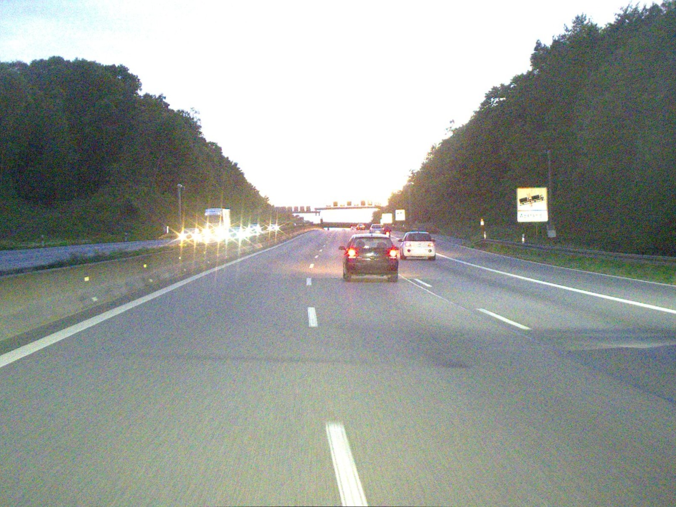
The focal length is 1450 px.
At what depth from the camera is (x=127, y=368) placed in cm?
1604

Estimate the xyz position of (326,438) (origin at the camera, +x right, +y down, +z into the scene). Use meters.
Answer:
(-0.08, 1.37, 10.76)

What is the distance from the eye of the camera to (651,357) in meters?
18.3

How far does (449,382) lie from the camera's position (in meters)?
15.0

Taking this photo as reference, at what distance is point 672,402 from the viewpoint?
1351 cm

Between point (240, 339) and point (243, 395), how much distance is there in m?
6.58

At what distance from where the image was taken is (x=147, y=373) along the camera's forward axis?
1533cm

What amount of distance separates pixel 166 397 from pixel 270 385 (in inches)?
61.2

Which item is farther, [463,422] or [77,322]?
[77,322]

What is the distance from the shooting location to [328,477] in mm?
9070

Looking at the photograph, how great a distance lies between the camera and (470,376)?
15.6m

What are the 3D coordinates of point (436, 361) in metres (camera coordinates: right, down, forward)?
(1.18, 1.28, 17.35)

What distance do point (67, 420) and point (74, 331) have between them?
9.77m

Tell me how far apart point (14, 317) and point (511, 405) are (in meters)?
9.30

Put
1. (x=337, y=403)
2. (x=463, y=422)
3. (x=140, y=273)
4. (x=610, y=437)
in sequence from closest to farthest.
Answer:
(x=610, y=437) < (x=463, y=422) < (x=337, y=403) < (x=140, y=273)

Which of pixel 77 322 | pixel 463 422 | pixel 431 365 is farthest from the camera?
pixel 77 322

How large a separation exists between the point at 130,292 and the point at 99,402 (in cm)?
1939

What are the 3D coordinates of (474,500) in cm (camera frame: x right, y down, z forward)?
(79, 141, 835)

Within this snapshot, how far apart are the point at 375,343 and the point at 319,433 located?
346 inches

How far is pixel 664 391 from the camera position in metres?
14.3

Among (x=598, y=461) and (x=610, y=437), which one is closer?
(x=598, y=461)

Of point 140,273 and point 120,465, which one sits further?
point 140,273

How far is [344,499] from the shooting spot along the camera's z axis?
8.29 meters
